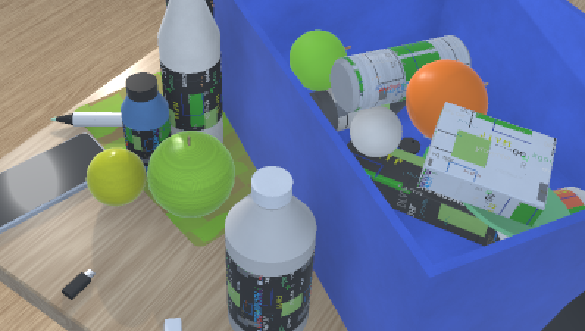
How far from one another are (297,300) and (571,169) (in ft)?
1.13

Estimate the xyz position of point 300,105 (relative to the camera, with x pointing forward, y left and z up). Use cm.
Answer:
(57.4, -0.7, 4.9)

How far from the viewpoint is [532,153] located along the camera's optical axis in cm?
56.1

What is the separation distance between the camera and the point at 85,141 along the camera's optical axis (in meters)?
0.75

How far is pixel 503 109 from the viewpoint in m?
0.81

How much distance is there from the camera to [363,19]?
0.82 metres

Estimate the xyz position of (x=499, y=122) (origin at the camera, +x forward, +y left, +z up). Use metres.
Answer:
(0.575, -0.166, 0.035)

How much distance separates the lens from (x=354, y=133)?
0.69m

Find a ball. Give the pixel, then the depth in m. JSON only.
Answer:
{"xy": [116, 177], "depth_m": 0.663}

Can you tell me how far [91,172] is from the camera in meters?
0.67

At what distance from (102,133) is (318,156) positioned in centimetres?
30.8

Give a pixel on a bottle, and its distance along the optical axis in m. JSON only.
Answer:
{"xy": [190, 47], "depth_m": 0.651}

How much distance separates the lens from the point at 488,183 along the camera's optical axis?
54.2 cm

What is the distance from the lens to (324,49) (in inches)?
28.49

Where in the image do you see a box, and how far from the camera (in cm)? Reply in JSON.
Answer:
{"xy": [490, 164], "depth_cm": 55.2}
